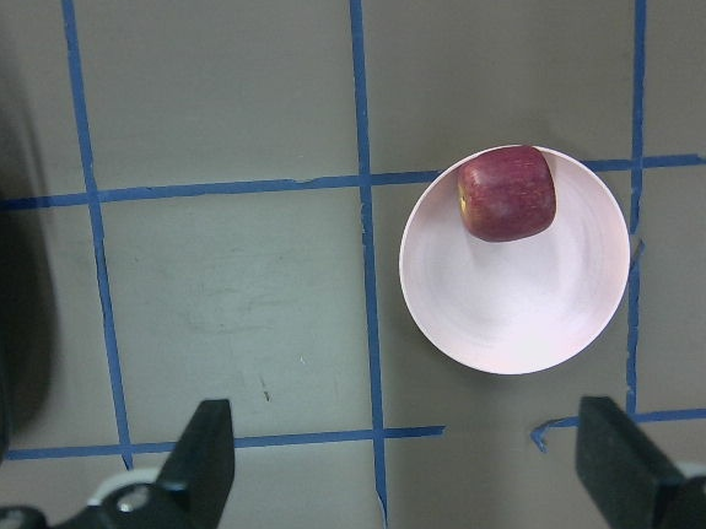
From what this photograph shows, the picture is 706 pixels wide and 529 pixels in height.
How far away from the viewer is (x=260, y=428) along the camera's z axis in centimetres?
54.1

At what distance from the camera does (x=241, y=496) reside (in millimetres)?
551

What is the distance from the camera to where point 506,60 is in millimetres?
491

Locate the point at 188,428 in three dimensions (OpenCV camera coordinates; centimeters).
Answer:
(-3.6, 3.6, 12.7)

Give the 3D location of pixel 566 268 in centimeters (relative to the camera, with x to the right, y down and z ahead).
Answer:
(19.1, 0.3, 51.2)

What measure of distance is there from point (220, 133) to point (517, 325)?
0.314 metres

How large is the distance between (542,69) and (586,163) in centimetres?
9.1

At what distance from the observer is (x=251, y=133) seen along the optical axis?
19.70 inches

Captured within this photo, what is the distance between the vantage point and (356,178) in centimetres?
50.6

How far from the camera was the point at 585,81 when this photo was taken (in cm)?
49.3

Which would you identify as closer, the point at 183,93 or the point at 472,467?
the point at 183,93

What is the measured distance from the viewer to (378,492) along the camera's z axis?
550 mm

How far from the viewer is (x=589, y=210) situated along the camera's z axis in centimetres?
49.5

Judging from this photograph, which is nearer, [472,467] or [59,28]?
[59,28]

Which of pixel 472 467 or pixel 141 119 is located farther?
pixel 472 467

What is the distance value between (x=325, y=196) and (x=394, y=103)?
0.100 metres

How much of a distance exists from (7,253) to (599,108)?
53.7 cm

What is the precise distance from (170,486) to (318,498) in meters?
0.479

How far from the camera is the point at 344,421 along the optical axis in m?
0.539

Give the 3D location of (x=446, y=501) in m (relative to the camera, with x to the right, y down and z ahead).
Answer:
(0.090, 0.229, 0.551)

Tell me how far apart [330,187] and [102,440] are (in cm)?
32.1
